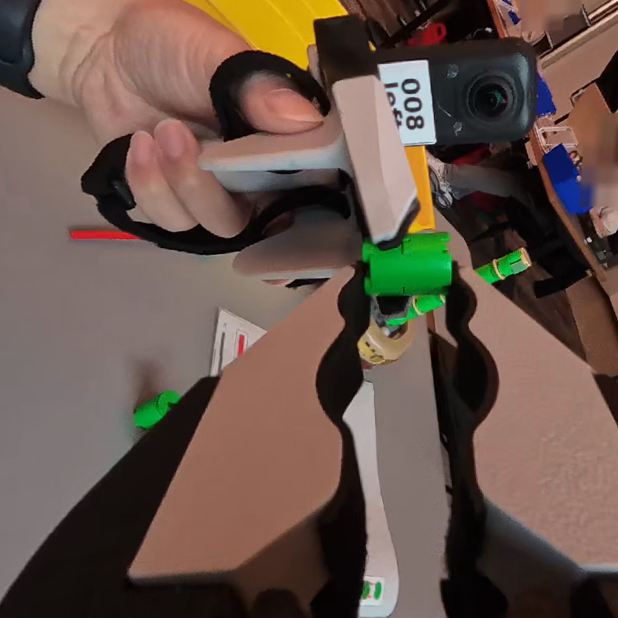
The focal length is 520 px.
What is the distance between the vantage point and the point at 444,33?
140.29 inches

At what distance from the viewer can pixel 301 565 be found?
0.070 meters

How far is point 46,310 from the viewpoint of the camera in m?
0.309

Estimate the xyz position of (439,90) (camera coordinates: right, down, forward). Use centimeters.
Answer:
(6.4, -10.3, 24.0)

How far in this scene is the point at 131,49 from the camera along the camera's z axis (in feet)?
0.704

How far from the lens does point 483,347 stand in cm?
9.6

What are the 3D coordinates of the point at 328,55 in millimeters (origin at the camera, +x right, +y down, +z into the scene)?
(9, -80, 169)

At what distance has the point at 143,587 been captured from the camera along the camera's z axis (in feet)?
0.221

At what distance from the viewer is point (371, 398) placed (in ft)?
1.599

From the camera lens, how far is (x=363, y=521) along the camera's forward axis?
39.9 centimetres

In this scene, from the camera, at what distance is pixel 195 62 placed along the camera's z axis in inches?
7.90

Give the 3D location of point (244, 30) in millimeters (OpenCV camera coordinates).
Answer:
(-56, -286, 566)
